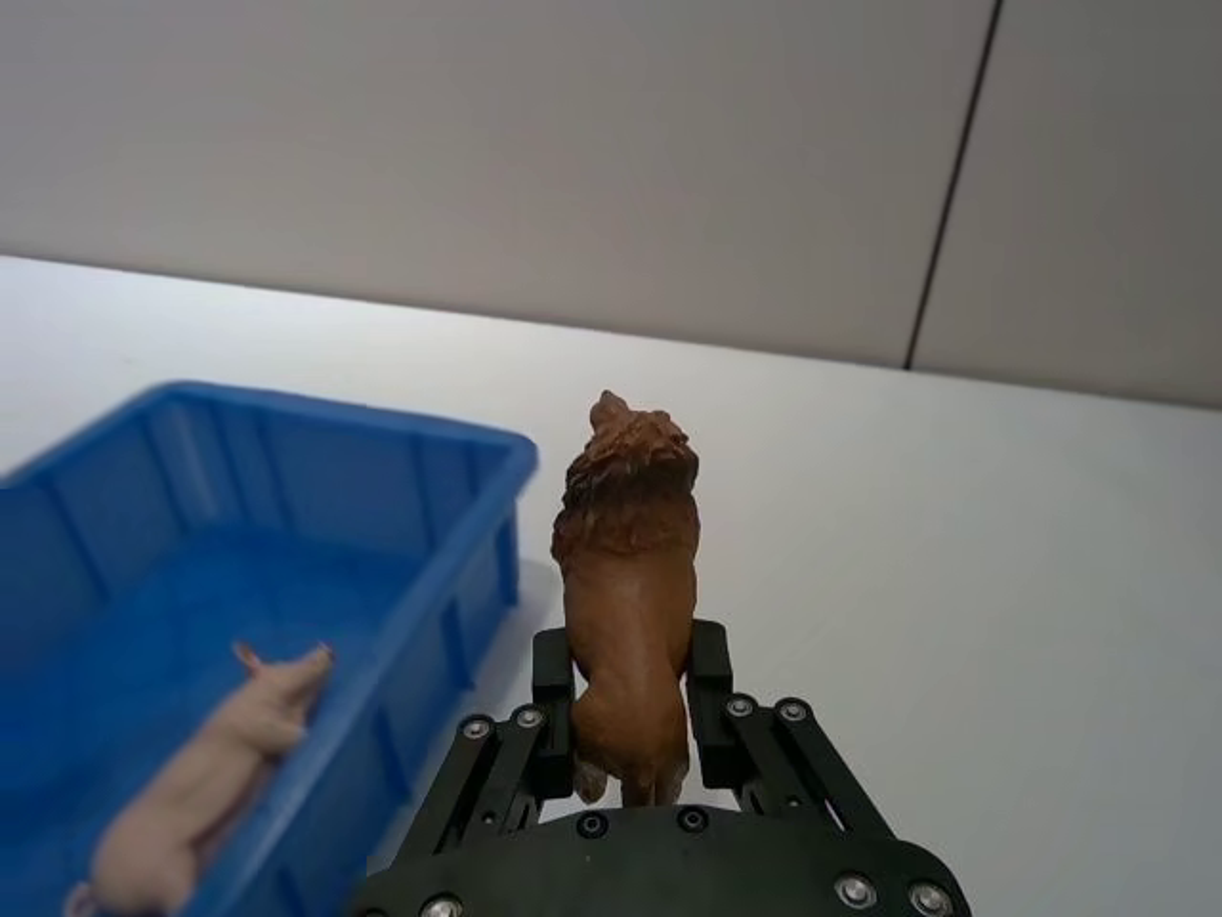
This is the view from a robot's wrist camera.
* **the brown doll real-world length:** 3.1 inches.
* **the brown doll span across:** 1.1 inches.
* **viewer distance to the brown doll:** 6.5 inches.
